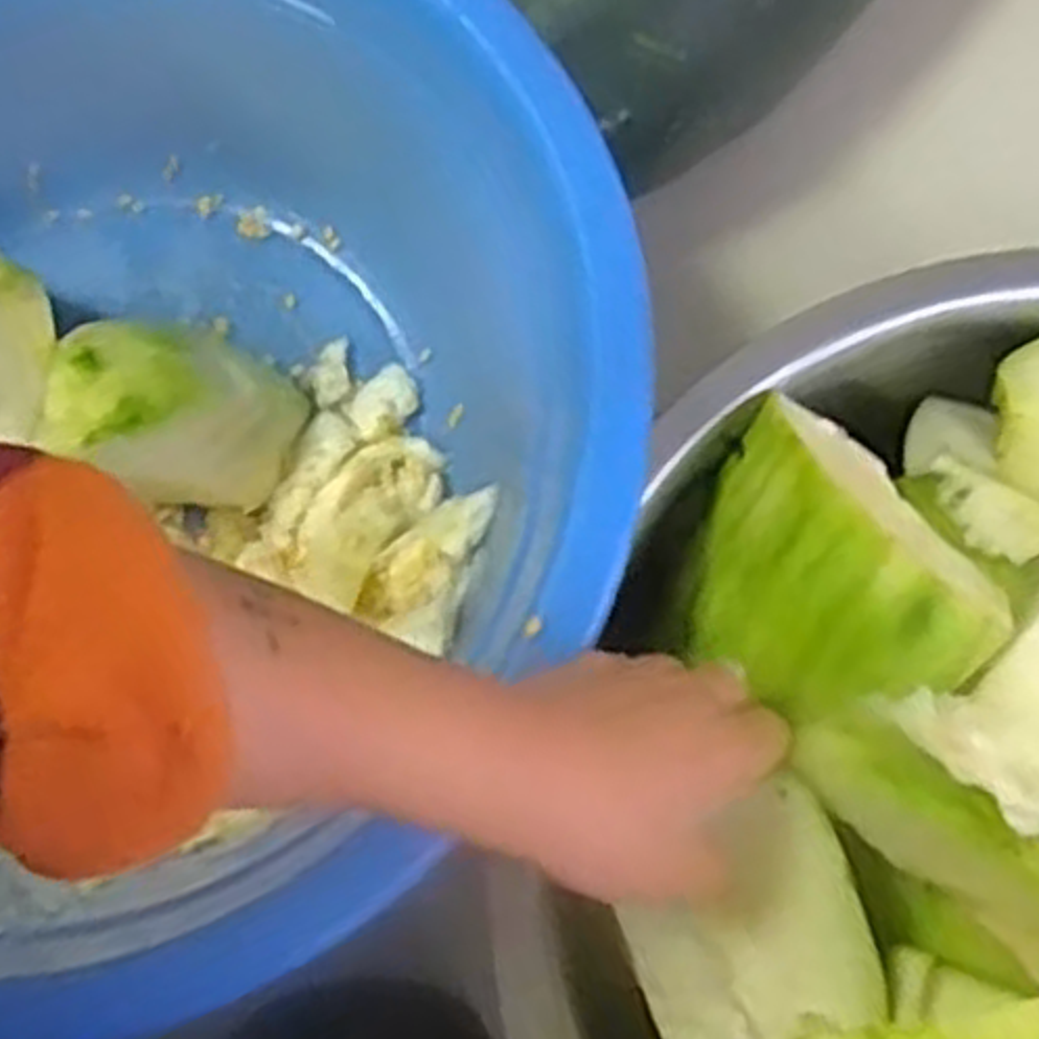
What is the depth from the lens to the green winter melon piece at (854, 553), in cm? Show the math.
Opposite edges: (723, 466), (1007, 644)
Real size across the view ≈ 13.2 cm
Size in pixels = √((1007 - 723)² + (644 - 466)²) = 335 px
Focal length ≈ 1360 px
Distance = focal length · real size / size in pixels = 1360 · 13.2 / 335 = 53.6 cm
